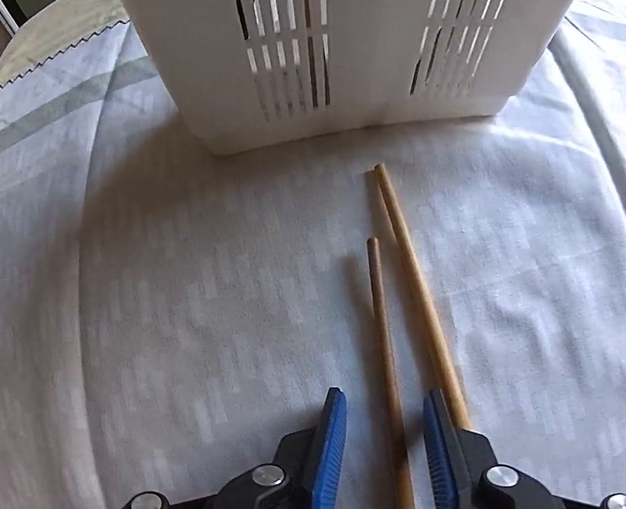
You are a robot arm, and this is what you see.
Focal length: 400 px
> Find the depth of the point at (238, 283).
roughly 0.14 m
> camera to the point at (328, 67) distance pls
roughly 0.12 m
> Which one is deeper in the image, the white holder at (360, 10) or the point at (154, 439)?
the point at (154, 439)
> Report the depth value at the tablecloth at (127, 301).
roughly 0.14 m
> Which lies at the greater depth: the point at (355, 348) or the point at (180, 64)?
the point at (355, 348)
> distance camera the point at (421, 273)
roughly 0.13 m
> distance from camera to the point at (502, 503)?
roughly 0.06 m
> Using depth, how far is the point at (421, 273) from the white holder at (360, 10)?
roughly 0.09 m
